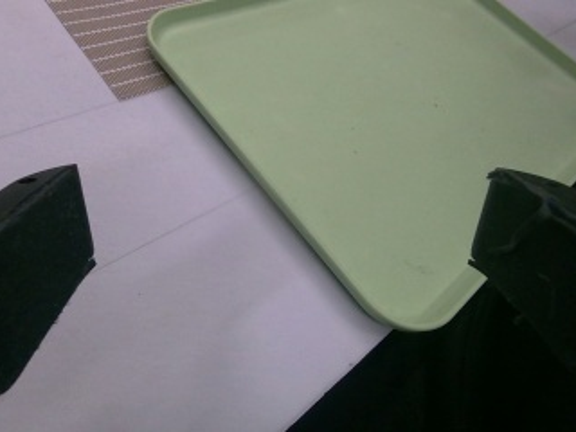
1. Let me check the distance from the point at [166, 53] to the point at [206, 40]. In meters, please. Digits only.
0.034
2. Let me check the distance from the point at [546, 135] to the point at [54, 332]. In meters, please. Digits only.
0.386
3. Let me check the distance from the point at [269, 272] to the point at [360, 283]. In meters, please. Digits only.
0.051
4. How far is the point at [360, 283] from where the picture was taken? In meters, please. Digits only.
0.214
